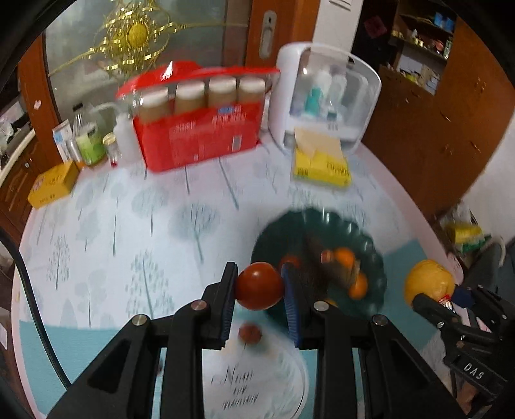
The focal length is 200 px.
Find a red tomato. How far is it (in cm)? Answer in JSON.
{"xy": [260, 287], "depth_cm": 10.3}
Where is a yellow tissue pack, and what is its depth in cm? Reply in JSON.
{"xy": [319, 160], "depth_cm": 38.9}
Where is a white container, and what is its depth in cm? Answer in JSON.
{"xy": [124, 131], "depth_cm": 35.6}
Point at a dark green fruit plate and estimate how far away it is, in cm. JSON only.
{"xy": [281, 238], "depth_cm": 32.7}
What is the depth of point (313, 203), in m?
0.40
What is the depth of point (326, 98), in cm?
42.5
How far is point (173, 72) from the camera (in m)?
0.26
